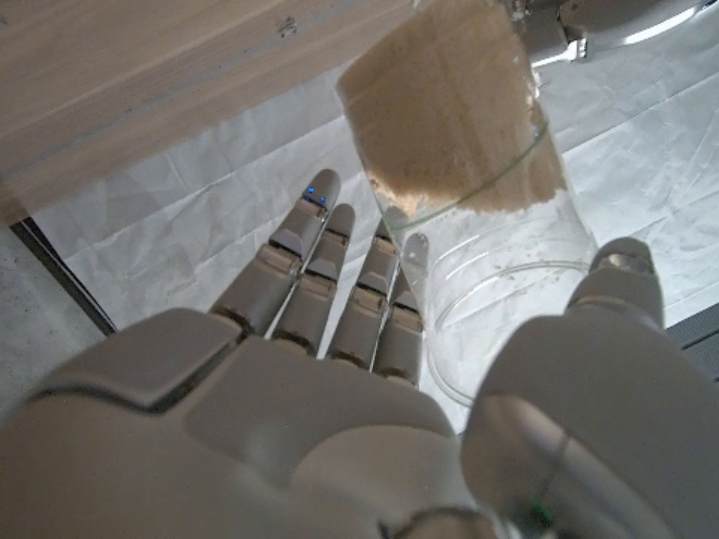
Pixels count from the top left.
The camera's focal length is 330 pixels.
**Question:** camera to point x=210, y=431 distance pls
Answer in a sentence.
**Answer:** I'd estimate 55 millimetres.

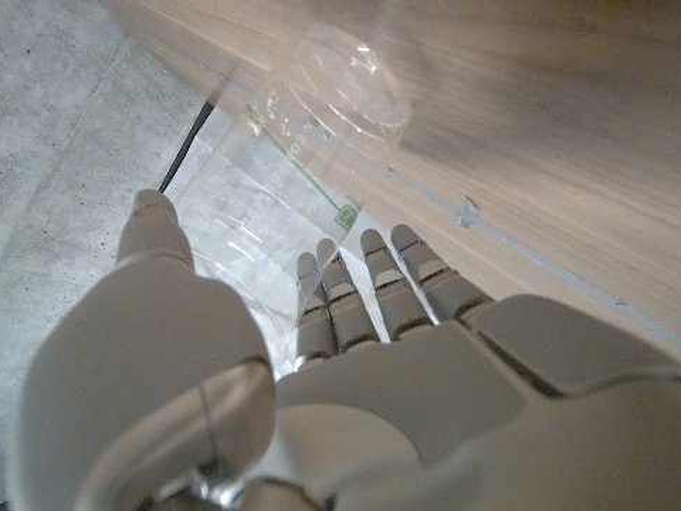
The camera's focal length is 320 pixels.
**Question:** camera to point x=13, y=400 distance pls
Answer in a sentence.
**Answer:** I'd estimate 885 millimetres.

